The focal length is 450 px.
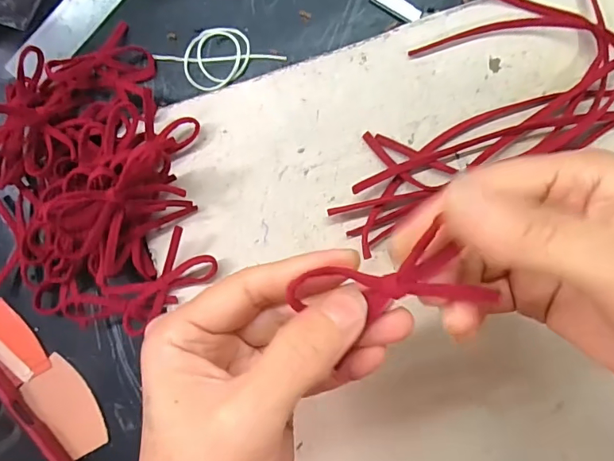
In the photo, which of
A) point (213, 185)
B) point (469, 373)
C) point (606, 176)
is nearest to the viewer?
point (606, 176)

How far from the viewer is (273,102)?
11.00 inches

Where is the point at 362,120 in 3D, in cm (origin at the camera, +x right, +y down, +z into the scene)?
(3.3, -6.7, 27.5)

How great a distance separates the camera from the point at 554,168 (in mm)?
157

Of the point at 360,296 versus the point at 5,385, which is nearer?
the point at 360,296

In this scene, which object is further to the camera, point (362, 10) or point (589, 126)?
point (362, 10)

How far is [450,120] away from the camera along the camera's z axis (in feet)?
0.89

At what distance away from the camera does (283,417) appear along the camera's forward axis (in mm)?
140

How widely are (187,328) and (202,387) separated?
21 millimetres

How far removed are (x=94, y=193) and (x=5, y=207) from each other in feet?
0.37

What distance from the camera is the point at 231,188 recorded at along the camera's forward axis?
0.28m

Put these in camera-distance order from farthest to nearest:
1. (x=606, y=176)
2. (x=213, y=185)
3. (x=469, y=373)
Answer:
(x=213, y=185)
(x=469, y=373)
(x=606, y=176)

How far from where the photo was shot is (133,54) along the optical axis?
31.0 cm

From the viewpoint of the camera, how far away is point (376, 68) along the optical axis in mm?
276

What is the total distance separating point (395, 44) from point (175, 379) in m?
0.23

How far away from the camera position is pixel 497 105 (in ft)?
0.89

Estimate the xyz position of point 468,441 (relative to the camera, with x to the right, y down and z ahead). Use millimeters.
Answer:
(93, 121, 264)

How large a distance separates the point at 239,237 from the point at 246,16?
15.2 centimetres

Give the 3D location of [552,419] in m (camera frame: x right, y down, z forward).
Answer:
(0.141, 0.109, 0.265)

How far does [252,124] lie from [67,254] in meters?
0.14

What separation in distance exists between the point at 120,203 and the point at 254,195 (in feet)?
0.26

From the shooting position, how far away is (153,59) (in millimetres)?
307
